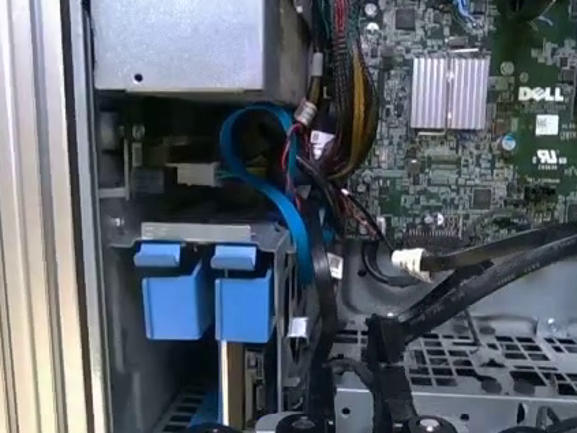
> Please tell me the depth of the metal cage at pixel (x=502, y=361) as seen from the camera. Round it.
30 centimeters.
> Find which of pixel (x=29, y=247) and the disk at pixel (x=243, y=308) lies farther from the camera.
Pixel (x=29, y=247).
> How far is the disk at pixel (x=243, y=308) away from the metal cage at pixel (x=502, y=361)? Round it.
17 centimeters.
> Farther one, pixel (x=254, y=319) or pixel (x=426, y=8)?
Pixel (x=426, y=8).
